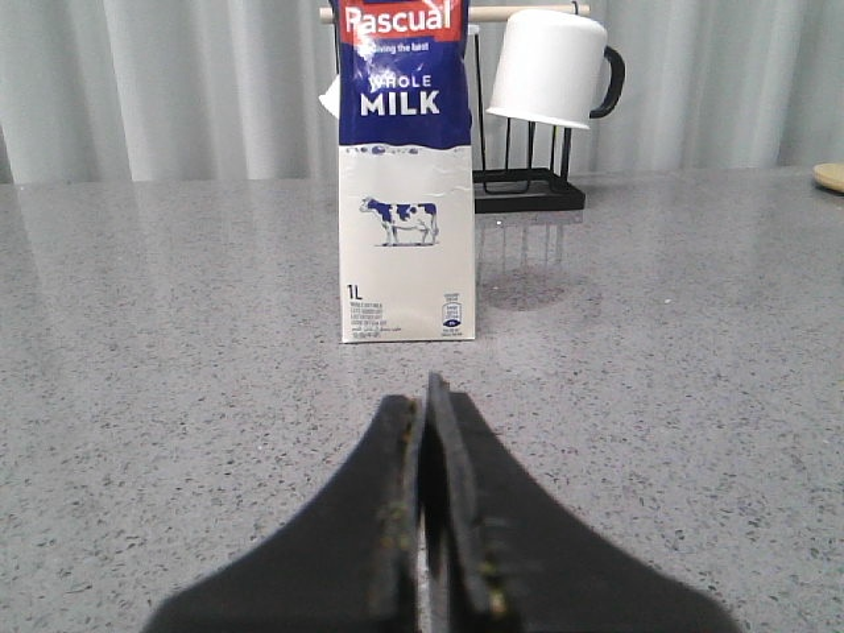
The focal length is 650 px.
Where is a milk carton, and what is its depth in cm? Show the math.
Position in the image: (405, 119)
Opposite edges: (340, 171), (471, 167)
Size in the image = sqrt((471 - 340)^2 + (171 - 167)^2) = 131 px
Physical size ≈ 6.5 cm
Distance from the camera = focal length * physical size / size in the image = 650 * 6.5 / 131 = 32.3 cm
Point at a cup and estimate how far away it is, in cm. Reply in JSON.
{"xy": [555, 52], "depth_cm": 53.4}
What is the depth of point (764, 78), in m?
0.76
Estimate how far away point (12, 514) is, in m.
0.24
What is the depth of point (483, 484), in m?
0.08
